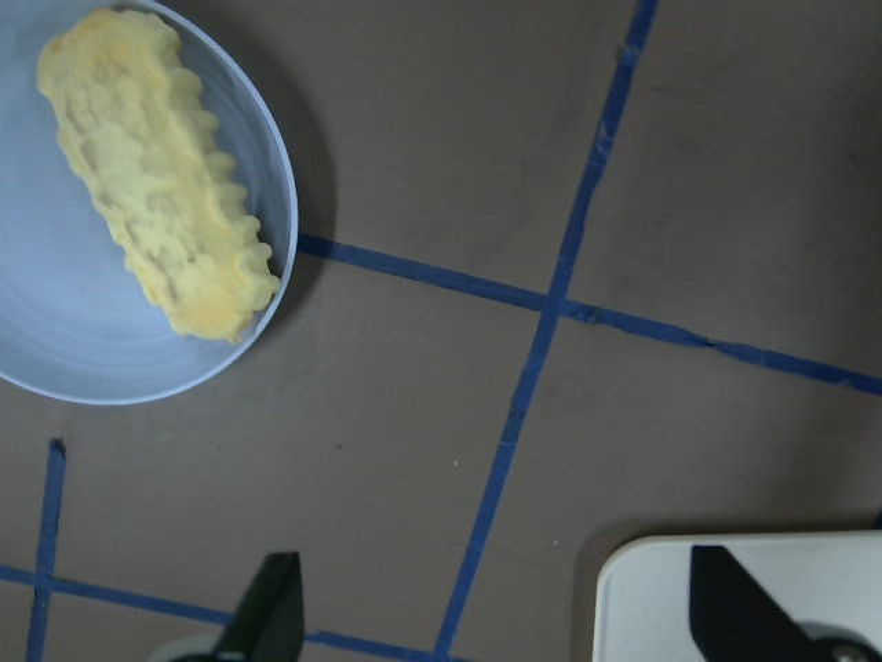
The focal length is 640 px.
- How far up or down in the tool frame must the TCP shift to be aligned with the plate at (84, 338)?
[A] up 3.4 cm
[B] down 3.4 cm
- A
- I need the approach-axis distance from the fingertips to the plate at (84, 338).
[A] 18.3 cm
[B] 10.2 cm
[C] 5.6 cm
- A
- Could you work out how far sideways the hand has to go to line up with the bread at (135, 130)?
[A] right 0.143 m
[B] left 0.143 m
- B
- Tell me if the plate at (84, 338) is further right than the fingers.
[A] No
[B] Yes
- A
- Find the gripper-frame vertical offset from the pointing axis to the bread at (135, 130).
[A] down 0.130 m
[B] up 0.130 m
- B
